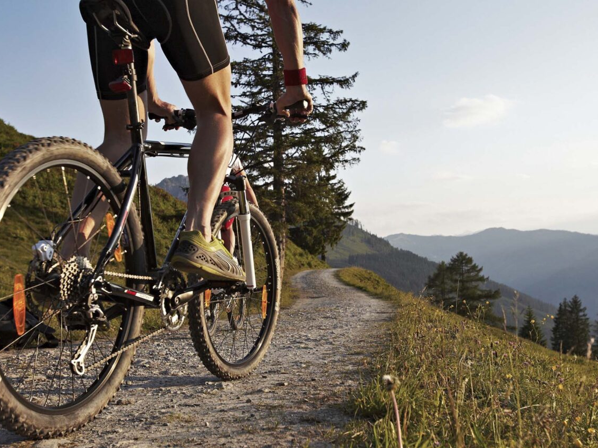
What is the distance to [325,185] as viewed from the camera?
783 inches

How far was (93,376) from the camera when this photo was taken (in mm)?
3100

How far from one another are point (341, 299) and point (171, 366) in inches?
417

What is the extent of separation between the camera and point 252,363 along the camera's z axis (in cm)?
328

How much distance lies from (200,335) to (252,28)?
18.4 metres

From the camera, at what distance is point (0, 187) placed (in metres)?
1.61

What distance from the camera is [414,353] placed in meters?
3.40

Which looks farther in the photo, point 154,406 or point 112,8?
point 154,406

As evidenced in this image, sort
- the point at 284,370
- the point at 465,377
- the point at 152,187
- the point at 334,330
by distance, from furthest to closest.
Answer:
the point at 152,187
the point at 334,330
the point at 284,370
the point at 465,377

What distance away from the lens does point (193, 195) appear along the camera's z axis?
249 centimetres

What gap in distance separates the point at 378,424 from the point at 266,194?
55.3 ft

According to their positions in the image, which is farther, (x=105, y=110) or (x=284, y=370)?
(x=284, y=370)

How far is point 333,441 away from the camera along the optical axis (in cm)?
186

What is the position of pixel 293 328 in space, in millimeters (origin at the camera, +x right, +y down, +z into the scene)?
(-82, 1471, 6562)

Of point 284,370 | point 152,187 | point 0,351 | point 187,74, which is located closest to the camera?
point 0,351

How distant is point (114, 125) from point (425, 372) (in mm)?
2311

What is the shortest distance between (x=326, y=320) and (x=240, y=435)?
18.6ft

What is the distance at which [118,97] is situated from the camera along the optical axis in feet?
8.26

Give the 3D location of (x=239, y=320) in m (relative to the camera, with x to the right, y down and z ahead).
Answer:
(-0.45, 0.73, 3.54)

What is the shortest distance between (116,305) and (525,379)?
2690 mm

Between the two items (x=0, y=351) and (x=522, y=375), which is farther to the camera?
(x=522, y=375)

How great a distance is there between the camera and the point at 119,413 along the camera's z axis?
93.3 inches

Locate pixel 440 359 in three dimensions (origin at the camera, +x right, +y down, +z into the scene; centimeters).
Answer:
(93, 90, 307)
